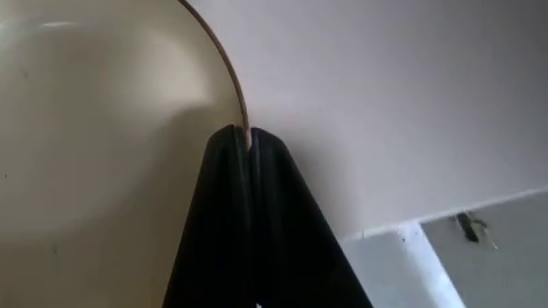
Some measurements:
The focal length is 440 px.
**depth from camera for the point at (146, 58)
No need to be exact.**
16 cm.

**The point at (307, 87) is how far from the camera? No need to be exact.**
18 cm.

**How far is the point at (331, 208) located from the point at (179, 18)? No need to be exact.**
9 cm.

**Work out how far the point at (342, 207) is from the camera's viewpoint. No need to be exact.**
17 cm.

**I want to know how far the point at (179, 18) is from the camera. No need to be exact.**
15 cm.

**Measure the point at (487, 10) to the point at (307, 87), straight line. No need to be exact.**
7 cm.

